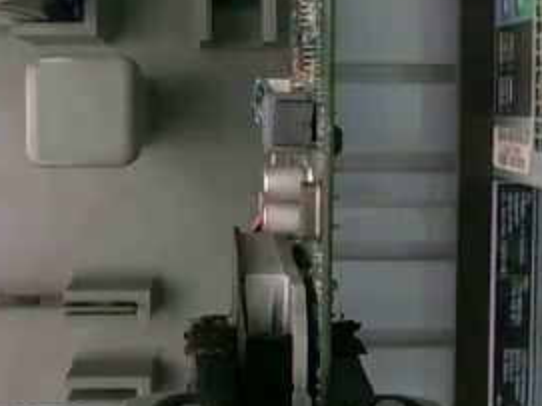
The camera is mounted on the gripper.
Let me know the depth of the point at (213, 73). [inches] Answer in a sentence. The distance between the lens and the point at (213, 73) is 13.3 in.
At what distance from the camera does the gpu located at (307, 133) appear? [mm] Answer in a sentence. From the lens, the gpu located at (307, 133) is about 148 mm away.
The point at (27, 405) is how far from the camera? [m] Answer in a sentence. The point at (27, 405) sits 0.349 m from the camera.
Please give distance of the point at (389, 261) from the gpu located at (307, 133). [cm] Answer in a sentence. From the point at (389, 261) to the gpu located at (307, 133) it is 22.0 cm.
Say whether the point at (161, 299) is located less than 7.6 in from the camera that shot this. no
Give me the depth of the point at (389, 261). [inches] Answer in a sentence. The point at (389, 261) has a depth from the camera of 14.2 in.
